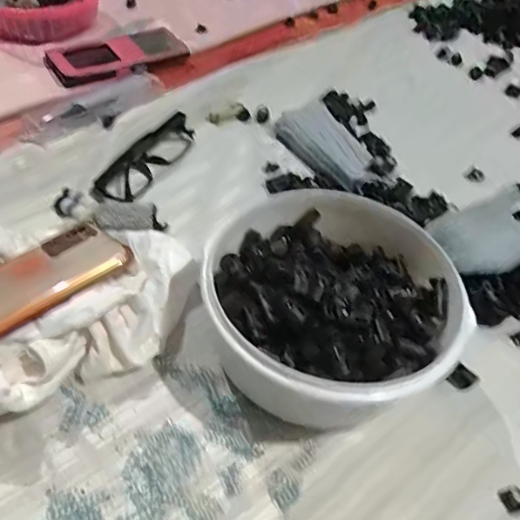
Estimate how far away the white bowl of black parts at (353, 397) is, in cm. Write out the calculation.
Opposite edges: (204, 308), (473, 310)
Physical size ≈ 18.1 cm
Size in the image = √((473 - 204)² + (310 - 308)²) = 269 px
Focal length ≈ 500 px
Distance = focal length · physical size / size in the image = 500 · 18.1 / 269 = 33.6 cm
